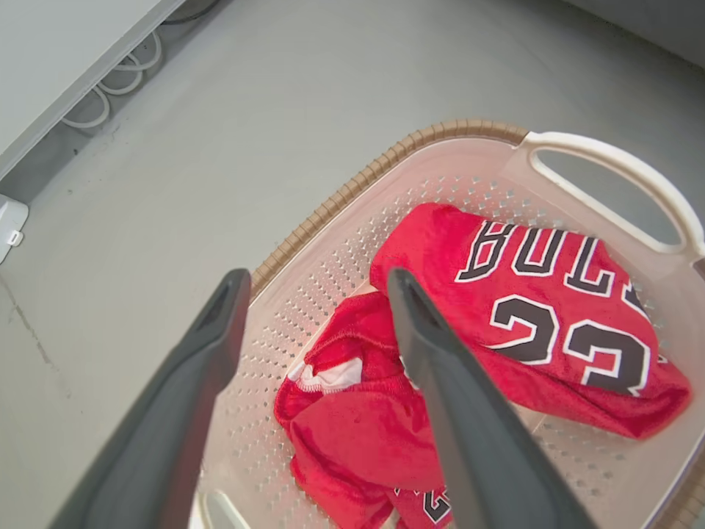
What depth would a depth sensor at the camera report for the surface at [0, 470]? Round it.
Approximately 35 centimetres.

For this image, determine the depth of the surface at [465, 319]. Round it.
It's about 25 centimetres away.

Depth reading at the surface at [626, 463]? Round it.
The depth is 21 centimetres.

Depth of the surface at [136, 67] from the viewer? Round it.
Depth: 46 centimetres.

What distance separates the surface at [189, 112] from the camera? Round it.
46 centimetres.

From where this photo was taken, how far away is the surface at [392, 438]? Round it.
The camera is 25 centimetres from the surface at [392, 438].

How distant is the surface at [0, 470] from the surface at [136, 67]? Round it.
Roughly 51 centimetres.

